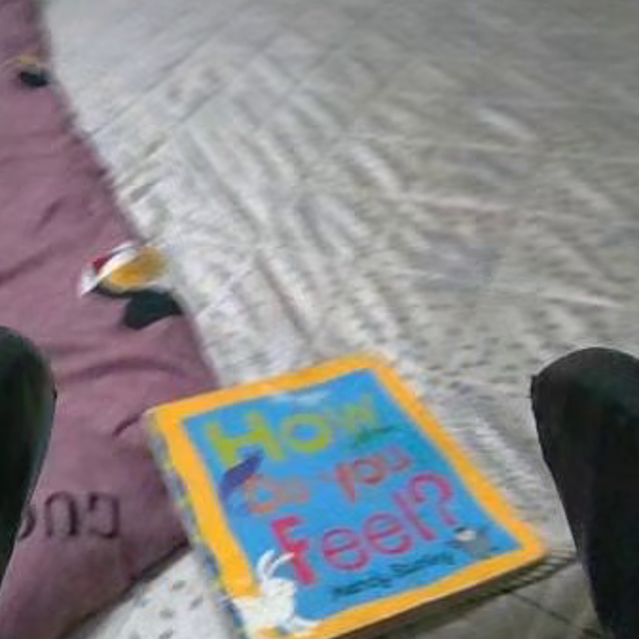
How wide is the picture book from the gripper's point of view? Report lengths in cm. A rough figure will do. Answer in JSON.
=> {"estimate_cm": 17}
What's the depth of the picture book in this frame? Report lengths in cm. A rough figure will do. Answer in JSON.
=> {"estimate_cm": 43}
